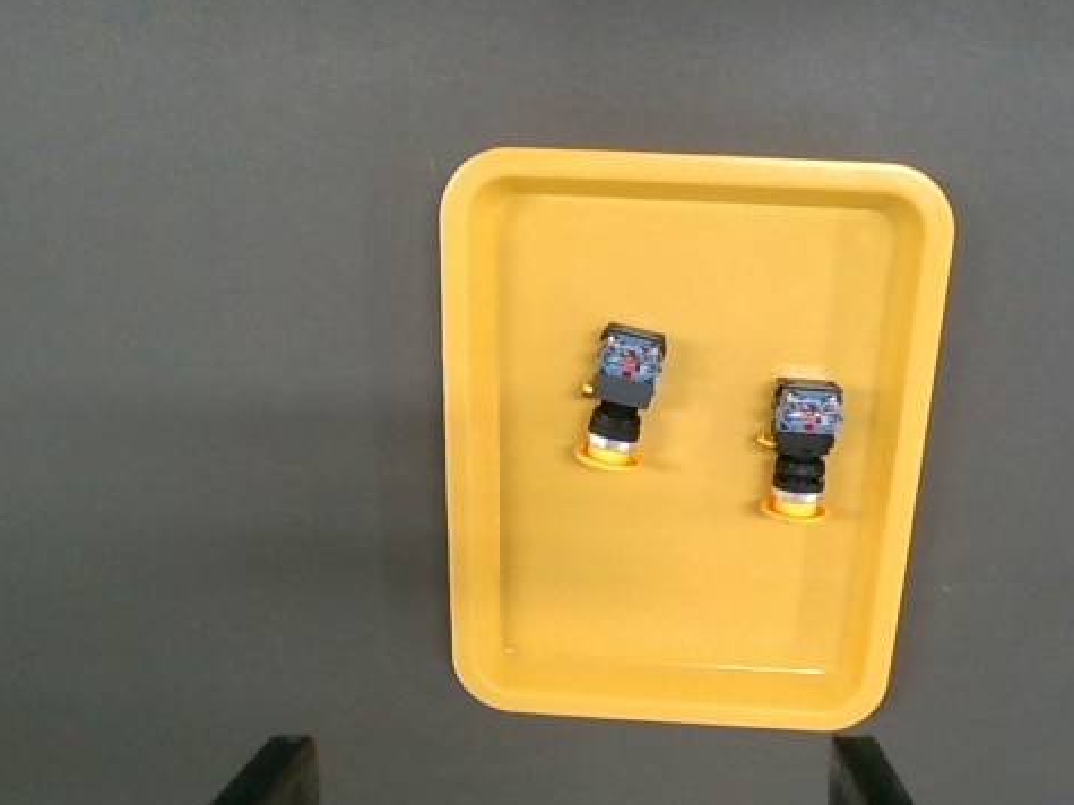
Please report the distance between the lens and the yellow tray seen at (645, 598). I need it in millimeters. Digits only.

547

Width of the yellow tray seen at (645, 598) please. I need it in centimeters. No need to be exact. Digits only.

27

